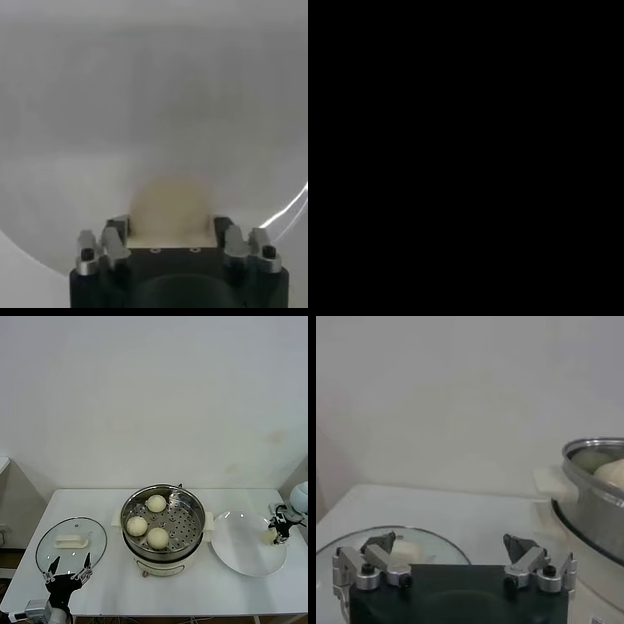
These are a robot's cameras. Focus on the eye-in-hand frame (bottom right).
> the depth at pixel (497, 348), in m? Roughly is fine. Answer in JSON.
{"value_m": 0.62}
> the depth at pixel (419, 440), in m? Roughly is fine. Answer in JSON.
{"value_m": 0.70}
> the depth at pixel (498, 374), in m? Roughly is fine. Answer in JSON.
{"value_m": 0.64}
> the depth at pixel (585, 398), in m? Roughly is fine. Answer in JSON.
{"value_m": 0.66}
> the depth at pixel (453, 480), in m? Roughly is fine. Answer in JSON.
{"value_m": 0.73}
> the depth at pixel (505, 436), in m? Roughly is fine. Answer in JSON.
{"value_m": 0.69}
